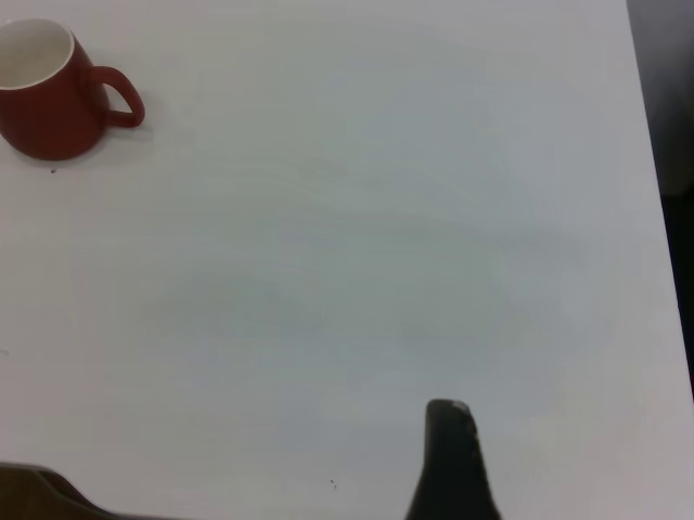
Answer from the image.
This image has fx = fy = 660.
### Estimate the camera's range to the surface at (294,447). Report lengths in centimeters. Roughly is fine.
About 46 cm.

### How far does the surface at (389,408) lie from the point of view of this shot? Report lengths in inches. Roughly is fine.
About 19 in.

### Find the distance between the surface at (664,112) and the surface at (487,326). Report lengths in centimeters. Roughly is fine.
About 64 cm.

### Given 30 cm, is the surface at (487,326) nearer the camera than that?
No.

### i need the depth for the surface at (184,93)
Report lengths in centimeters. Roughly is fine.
About 62 cm.

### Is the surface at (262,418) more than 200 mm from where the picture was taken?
Yes.

